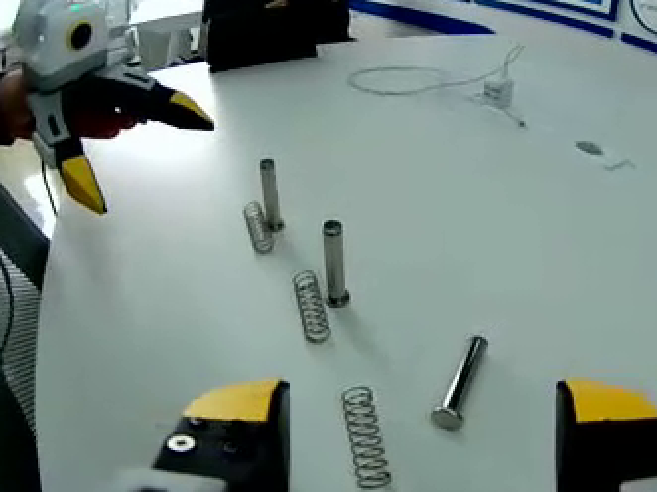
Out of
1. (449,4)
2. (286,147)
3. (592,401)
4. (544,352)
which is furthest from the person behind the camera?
(449,4)

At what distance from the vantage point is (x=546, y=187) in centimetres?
36.6

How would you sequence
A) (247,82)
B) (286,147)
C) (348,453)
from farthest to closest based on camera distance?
1. (247,82)
2. (286,147)
3. (348,453)

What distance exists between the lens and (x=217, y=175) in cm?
41.1

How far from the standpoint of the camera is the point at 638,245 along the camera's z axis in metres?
0.28

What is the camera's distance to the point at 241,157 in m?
0.44

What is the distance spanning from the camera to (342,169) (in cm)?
40.9

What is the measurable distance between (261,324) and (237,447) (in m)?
0.18

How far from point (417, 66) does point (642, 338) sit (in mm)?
665

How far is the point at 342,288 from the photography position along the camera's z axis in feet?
0.86

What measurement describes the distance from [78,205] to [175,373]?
253 mm

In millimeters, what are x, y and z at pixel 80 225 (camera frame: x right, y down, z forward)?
(-241, -10, 352)

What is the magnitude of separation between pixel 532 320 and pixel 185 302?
228 mm

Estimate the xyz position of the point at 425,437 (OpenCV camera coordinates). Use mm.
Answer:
(43, 97, 190)

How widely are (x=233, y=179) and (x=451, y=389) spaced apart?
291mm

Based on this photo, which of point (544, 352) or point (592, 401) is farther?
point (544, 352)

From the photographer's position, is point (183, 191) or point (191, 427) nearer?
point (191, 427)

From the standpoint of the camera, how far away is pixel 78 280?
0.29 m

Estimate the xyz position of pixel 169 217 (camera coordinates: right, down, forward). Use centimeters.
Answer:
(-14.3, -2.1, 35.6)

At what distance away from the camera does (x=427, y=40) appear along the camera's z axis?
947 millimetres

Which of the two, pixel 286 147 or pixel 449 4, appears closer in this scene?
pixel 286 147

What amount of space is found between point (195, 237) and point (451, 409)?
23.6cm

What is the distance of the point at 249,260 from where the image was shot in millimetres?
307
